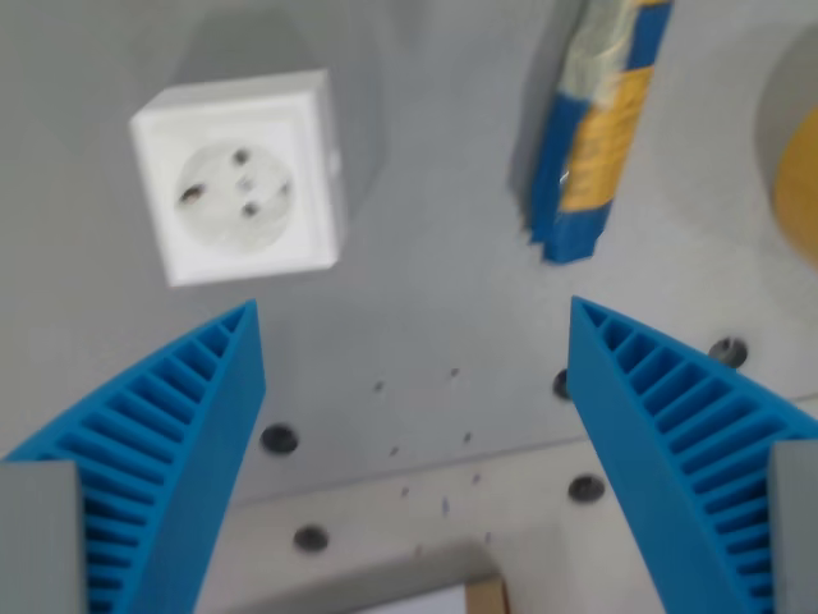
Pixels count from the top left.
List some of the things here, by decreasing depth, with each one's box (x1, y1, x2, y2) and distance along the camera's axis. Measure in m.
white power socket: [132, 70, 346, 285]; 0.285 m
blue and yellow box: [530, 0, 672, 264]; 0.279 m

